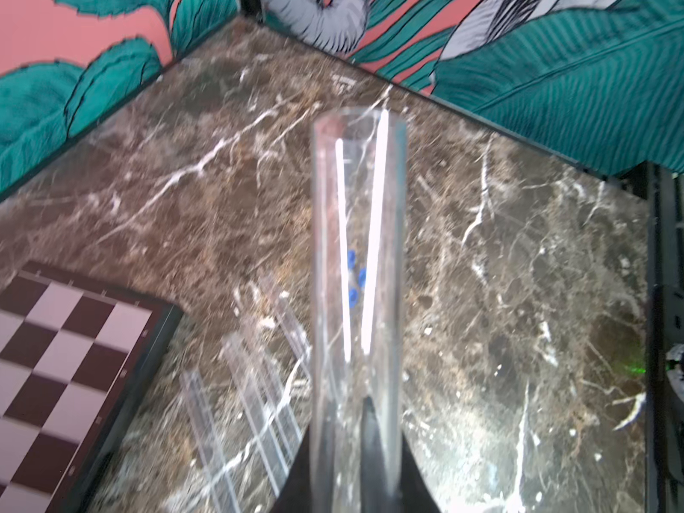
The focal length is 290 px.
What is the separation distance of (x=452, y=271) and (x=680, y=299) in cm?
27.6

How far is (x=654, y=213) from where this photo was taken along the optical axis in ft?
1.32

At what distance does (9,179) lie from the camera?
0.35 meters

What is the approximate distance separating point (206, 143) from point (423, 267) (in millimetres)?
318

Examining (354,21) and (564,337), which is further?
(354,21)

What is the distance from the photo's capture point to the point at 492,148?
425 mm

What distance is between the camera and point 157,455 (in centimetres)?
24.8

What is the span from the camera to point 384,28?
482 millimetres

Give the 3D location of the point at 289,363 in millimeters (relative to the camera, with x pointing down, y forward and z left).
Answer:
(97, 285, 51)

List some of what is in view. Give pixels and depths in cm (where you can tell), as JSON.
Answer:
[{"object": "checkered chessboard", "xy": [45, 368], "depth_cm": 24.1}, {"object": "single tube", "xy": [357, 265]}]

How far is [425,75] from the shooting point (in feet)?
1.67

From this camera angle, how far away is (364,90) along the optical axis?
0.45 m

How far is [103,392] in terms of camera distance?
237 millimetres

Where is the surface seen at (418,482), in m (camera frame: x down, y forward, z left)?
(0.045, 0.061, -0.016)

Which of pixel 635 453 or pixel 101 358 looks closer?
pixel 101 358

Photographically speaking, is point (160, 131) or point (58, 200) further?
point (160, 131)

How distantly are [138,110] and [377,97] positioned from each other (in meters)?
0.34

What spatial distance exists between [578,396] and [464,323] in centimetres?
12.9
